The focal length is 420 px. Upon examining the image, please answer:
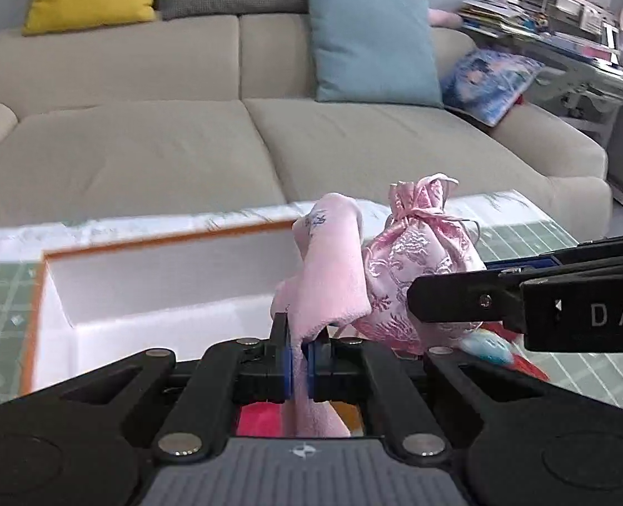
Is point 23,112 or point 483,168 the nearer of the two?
point 483,168

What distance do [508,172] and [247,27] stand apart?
34.29 inches

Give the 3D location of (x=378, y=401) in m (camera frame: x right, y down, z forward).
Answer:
(0.012, 0.028, 0.073)

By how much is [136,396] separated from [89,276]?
387 millimetres

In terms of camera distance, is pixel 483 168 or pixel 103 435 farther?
pixel 483 168

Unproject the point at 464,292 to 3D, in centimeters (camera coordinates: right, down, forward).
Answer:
(5.6, 1.5, 14.6)

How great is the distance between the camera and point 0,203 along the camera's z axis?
622 mm

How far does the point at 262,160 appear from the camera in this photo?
2.752 feet

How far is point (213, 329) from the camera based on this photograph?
46.2cm

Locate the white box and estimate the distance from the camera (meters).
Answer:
(169, 281), 0.446 meters

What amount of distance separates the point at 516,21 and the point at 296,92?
924 millimetres

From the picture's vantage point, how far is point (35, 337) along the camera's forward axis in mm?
295

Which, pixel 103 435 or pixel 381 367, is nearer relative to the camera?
pixel 103 435

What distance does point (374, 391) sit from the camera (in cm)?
7.7

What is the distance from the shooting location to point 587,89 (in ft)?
3.820

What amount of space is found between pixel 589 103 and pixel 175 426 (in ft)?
7.765

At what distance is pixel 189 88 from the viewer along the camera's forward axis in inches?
44.46

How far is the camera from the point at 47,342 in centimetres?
32.6

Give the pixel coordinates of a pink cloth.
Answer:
(330, 265)
